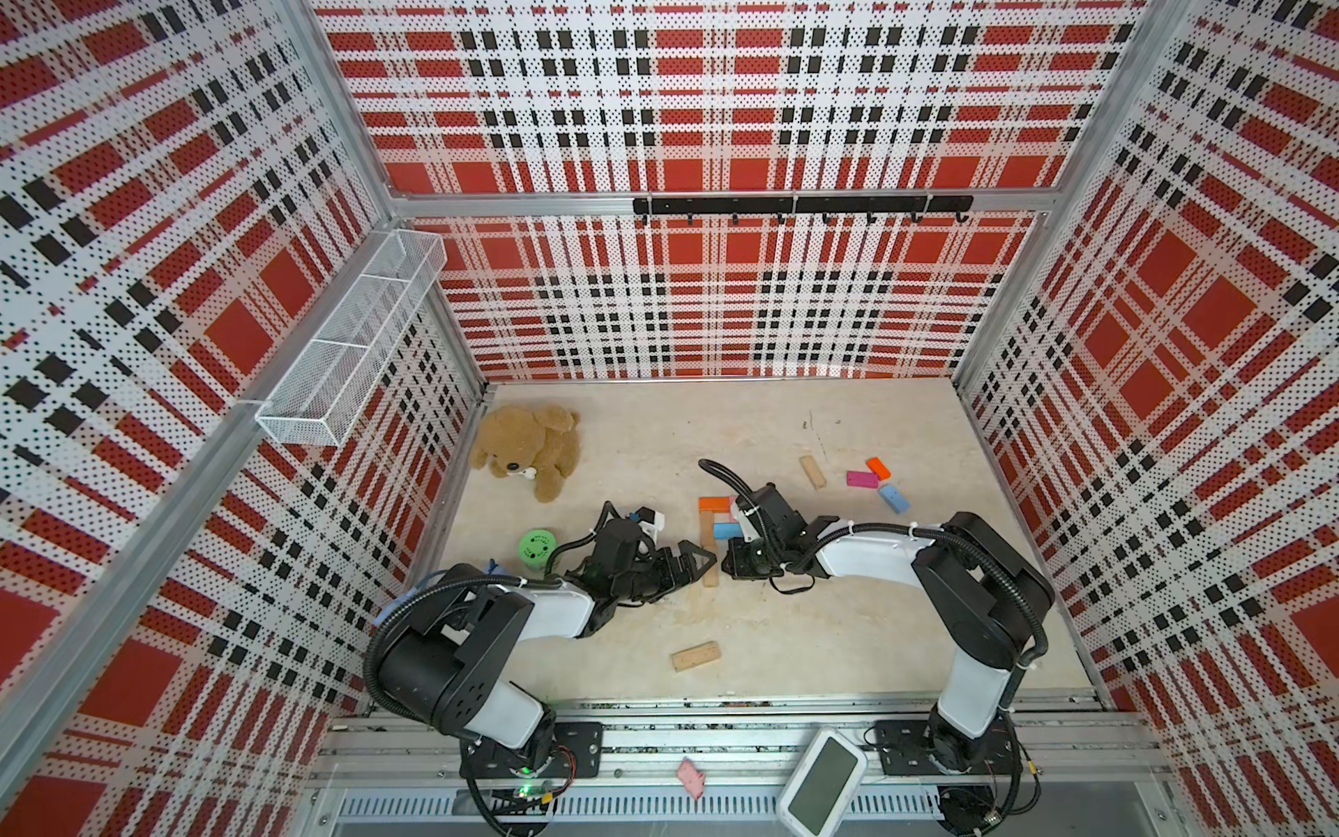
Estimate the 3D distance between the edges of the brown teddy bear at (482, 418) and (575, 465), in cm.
22.3
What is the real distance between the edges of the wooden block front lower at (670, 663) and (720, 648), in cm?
8.3
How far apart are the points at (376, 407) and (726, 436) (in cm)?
67.2
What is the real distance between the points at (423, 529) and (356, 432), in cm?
28.1
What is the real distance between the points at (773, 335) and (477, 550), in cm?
78.0
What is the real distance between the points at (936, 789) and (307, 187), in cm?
125.1
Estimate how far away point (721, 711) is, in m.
0.802
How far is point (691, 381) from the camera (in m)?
1.258
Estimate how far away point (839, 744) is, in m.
0.710
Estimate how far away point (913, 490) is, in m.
1.039
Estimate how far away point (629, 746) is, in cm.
76.1
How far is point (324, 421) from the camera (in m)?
0.619
